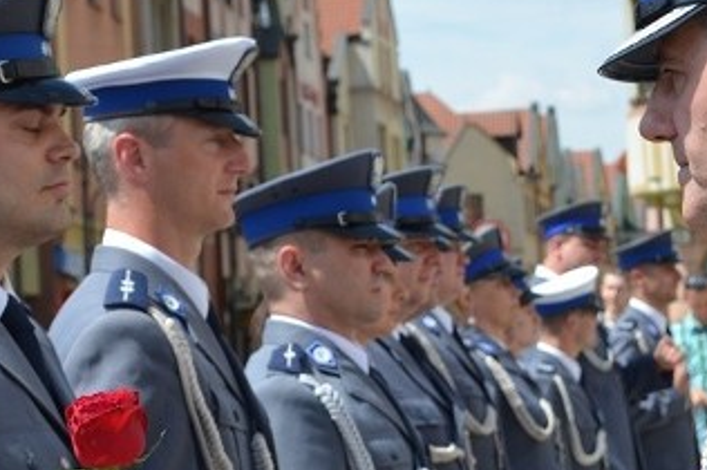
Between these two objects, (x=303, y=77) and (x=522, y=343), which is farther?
(x=303, y=77)

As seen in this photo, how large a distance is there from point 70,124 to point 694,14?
30212mm

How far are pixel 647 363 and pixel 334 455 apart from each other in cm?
770

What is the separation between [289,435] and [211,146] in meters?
1.24

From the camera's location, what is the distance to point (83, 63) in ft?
127

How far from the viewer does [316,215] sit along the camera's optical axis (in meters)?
8.21

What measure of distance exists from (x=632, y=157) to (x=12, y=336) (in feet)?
136

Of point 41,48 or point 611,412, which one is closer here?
point 41,48

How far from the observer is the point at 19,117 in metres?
5.62

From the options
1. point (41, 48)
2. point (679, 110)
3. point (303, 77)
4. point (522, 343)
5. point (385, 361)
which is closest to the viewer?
point (679, 110)

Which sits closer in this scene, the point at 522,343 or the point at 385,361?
the point at 385,361

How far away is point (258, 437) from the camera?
6.33m

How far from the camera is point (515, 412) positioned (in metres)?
11.5

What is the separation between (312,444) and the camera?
24.5ft

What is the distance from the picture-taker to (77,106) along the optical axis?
576 centimetres

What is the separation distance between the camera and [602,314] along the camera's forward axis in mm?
16487

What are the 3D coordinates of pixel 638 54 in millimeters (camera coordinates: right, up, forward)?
(432, 272, 3867)

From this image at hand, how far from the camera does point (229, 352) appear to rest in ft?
20.7

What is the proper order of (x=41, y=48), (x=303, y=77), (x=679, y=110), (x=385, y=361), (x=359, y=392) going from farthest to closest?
1. (x=303, y=77)
2. (x=385, y=361)
3. (x=359, y=392)
4. (x=41, y=48)
5. (x=679, y=110)

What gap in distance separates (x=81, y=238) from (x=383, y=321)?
29.8 metres

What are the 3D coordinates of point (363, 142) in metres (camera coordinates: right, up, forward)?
(0.29, 2.68, 73.49)

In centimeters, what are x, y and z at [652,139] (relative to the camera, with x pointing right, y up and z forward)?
(45, 14, 386)

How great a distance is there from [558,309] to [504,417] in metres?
2.03
